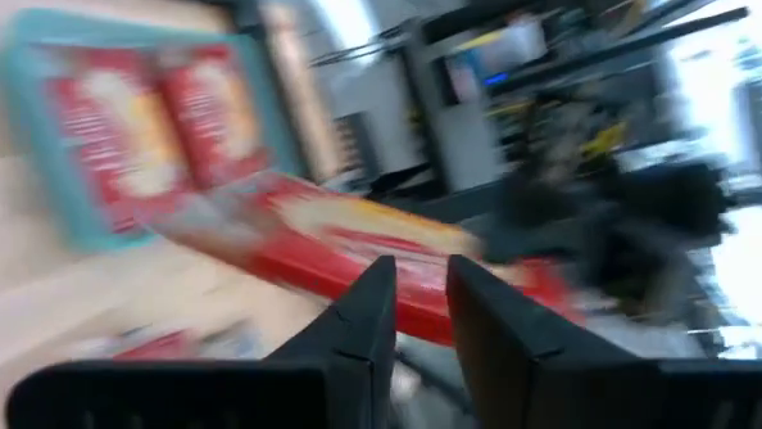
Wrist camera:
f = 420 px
the basket at (33, 109) L/R:
Left.
tool tip to the basket at (33, 109) along axis:
20 cm.
